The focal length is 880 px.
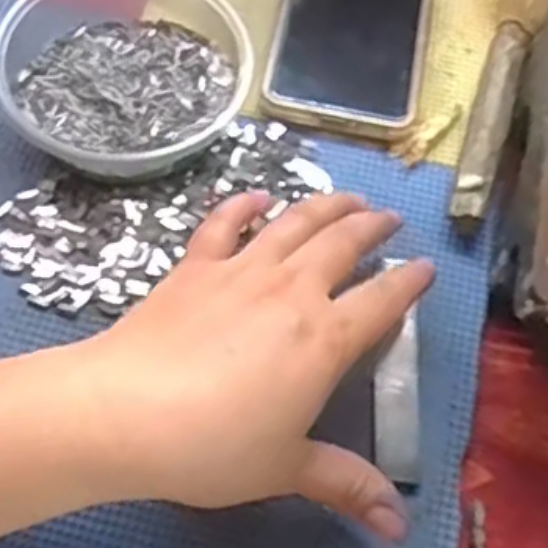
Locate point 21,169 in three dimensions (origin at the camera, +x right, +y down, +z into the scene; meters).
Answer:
(-0.120, -0.049, 0.406)

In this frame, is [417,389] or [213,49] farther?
[213,49]

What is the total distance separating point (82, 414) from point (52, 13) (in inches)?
8.73

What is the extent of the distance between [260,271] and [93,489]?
0.10 m

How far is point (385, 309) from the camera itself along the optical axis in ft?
1.09

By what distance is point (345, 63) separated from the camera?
0.44m

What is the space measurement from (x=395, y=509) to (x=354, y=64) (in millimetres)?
222

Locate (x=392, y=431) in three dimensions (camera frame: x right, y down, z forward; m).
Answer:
(0.047, 0.063, 0.364)

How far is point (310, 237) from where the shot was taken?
0.34 meters

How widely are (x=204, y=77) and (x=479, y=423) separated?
196 mm

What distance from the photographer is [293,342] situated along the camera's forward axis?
297mm

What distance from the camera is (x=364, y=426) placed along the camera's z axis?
35.9cm

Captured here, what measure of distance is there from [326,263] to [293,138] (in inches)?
4.43

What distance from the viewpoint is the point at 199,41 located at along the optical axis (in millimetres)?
419

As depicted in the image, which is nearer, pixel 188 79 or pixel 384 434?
pixel 384 434

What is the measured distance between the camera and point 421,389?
0.38 m

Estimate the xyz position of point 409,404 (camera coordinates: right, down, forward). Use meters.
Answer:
(0.055, 0.054, 0.372)

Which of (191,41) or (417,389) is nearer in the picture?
(417,389)

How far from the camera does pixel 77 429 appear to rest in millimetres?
266

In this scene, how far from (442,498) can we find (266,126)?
0.19 m

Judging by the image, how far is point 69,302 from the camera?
0.38m
